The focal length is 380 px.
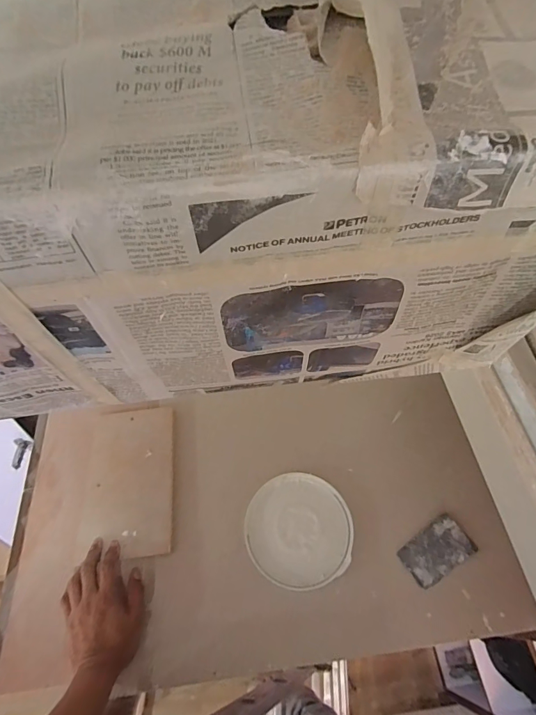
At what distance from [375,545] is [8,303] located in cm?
61.9

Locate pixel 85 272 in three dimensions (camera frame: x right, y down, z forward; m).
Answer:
(-0.094, -0.044, 0.197)

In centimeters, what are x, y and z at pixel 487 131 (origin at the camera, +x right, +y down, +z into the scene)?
(9.7, -10.0, 17.0)

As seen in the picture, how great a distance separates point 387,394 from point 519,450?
309 mm

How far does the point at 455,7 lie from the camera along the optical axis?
0.699 feet

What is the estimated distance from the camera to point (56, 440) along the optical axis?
73.4 cm

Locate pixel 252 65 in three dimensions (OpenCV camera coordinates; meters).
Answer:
(-0.008, -0.151, 0.197)

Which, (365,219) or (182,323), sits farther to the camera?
(182,323)

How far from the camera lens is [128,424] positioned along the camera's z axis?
73.2 centimetres

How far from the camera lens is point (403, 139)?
0.17 metres

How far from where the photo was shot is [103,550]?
1.976 ft

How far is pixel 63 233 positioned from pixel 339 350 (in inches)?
7.90

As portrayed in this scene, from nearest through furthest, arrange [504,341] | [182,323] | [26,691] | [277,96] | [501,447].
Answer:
1. [277,96]
2. [182,323]
3. [504,341]
4. [501,447]
5. [26,691]

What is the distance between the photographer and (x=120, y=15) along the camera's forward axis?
0.22m

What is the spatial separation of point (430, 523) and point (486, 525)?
0.276 feet

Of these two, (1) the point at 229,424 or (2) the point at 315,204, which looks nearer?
(2) the point at 315,204

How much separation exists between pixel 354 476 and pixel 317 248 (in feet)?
1.86

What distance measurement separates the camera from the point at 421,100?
0.596 ft

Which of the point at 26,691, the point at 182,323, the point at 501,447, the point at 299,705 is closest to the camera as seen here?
the point at 182,323

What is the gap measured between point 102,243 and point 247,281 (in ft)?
0.25

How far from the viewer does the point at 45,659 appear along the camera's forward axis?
55.9cm

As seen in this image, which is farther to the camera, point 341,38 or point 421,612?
point 421,612

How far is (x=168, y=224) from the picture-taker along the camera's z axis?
17.7 centimetres
